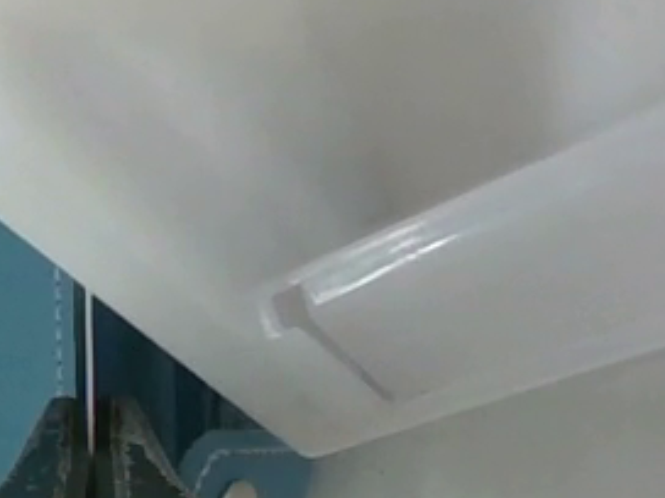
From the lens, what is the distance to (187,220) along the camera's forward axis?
0.111 metres

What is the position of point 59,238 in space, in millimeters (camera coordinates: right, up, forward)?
(-27, 1, 103)

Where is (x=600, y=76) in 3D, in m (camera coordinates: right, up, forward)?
(0.033, 0.022, 0.148)

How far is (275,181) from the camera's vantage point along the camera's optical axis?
0.434 feet

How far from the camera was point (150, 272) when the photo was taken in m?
0.108

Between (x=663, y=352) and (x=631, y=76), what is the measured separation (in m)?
0.036

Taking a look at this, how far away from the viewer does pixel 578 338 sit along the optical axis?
0.116 m

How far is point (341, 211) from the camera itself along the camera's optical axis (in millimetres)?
146

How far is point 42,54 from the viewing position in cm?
10.0

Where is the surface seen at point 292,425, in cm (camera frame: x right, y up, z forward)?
(-0.5, -2.1, 12.6)

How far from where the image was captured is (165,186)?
4.31 inches

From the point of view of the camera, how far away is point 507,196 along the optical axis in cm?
10.8

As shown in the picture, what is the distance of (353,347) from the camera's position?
0.388 ft
